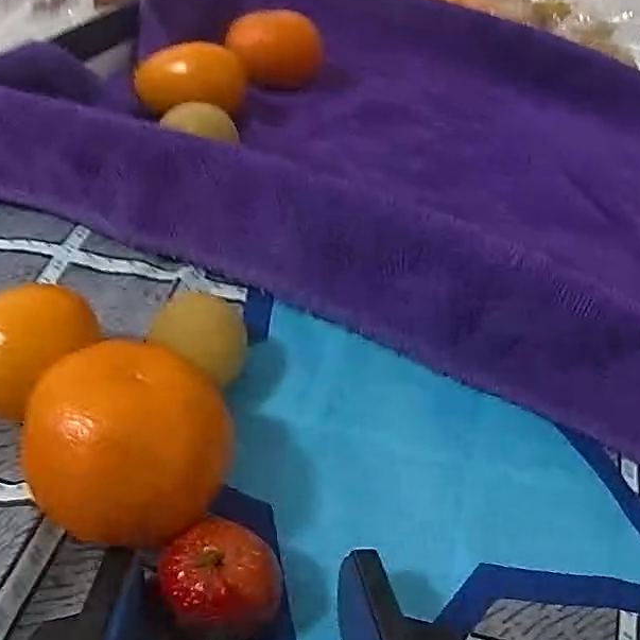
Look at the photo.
From where the camera stands, is the towel at [479, 193] or the large orange at [124, 432] closer? Use a full sentence.
Depth-wise, of the towel at [479, 193] and the large orange at [124, 432], the nearer is the large orange.
How much jaw opening does the large orange at [124, 432] require? Use a full sentence.
The large orange at [124, 432] is roughly 3.9cm across.
Not the pixel distance, the real one: how far is the towel at [479, 193] from the large orange at [124, 432]? Use a full sentence.
The 3D distance between the towel at [479, 193] and the large orange at [124, 432] comes to 16.1cm.
